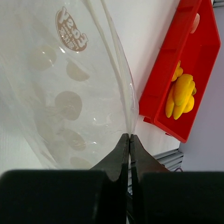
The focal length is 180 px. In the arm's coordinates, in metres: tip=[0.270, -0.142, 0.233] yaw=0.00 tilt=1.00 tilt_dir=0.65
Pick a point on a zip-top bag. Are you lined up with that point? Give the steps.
Zip-top bag: at (62, 93)
Spot straight below the gripper: (22, 96)
Offset right in the image ≈ 0.065 m
Offset up in the image ≈ -0.006 m
Image right, in the arm's axes = (cos(yaw), sin(yaw)) = (cos(0.00), sin(0.00)) = (1.000, 0.000)
Image up, in the arm's axes = (-sin(yaw), cos(yaw)) = (0.000, 1.000)
Move = offset right × image right + offset up × image up = 0.065 × (1.000, 0.000) + (-0.006) × (0.000, 1.000) = (0.065, -0.006) m
Goal = tip + move = (0.270, -0.142) + (0.065, -0.006) = (0.335, -0.148) m
Distance to move = √(0.065² + (-0.006)²) = 0.065 m
Lined up (within 0.02 m)? 0.065 ≥ 0.02, so no
